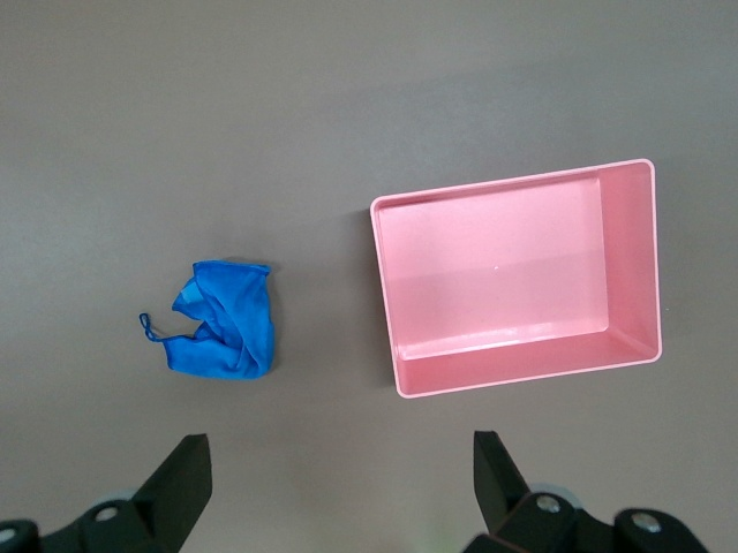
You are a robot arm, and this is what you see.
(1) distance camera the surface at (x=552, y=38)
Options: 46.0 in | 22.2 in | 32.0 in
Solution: 22.2 in
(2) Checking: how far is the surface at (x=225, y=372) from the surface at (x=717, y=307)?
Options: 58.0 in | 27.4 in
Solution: 27.4 in
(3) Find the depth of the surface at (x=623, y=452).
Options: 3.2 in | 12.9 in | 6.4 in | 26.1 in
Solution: 26.1 in
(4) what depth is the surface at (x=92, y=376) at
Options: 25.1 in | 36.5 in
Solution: 25.1 in
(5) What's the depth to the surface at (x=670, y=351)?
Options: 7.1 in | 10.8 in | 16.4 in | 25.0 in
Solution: 25.0 in
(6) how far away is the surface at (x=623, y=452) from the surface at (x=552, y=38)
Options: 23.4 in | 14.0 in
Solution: 23.4 in
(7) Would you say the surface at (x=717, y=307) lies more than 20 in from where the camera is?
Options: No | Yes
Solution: Yes
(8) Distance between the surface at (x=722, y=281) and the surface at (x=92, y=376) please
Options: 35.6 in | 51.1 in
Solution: 35.6 in
